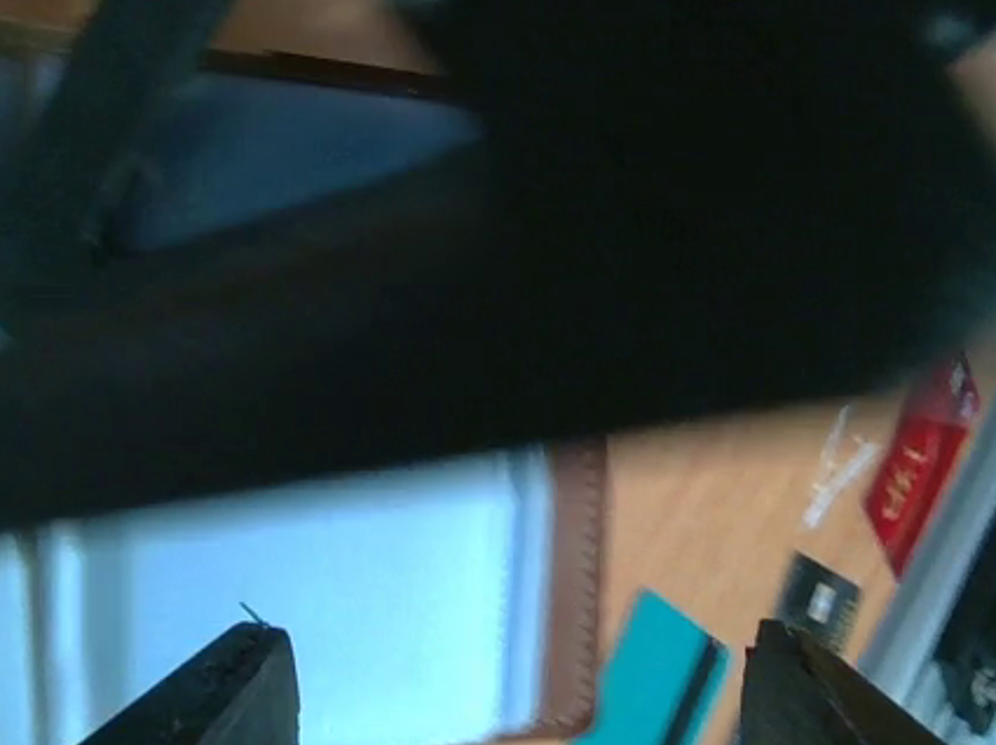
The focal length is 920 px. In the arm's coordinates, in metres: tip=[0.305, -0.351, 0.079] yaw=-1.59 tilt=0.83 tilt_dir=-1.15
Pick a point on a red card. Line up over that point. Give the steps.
Red card: at (938, 411)
Spot straight below the gripper: (226, 528)
Offset right in the picture ~ 0.270 m
Offset up in the picture ~ -0.016 m (measured parallel to the ground, though from here the point appears above the landing spot)
Picture right, in the arm's axes = (cos(yaw), sin(yaw)) = (cos(-1.59), sin(-1.59)) = (-0.019, -1.000)
Picture up, in the arm's axes = (-sin(yaw), cos(yaw)) = (1.000, -0.019)
Move = offset right * picture right + offset up * picture up = 0.270 * (-0.019, -1.000) + (-0.016) * (1.000, -0.019) = (-0.021, -0.270) m
Target = tip + move = (0.305, -0.351) + (-0.021, -0.270) = (0.284, -0.621) m
Length of the move = sqrt((-0.021)**2 + (-0.270)**2) = 0.271 m
Lined up to begin with (within 0.02 m)? 0.271 >= 0.02, so no
